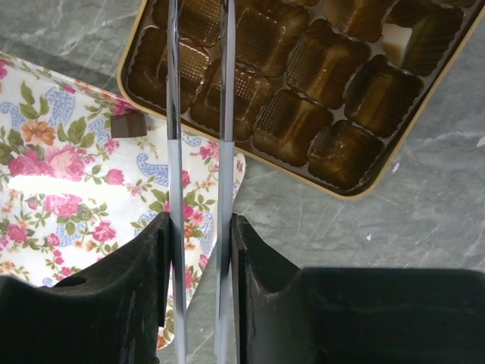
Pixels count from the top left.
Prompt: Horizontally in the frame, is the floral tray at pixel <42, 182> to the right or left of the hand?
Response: left

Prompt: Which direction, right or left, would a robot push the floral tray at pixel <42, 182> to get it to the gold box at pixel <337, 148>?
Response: right

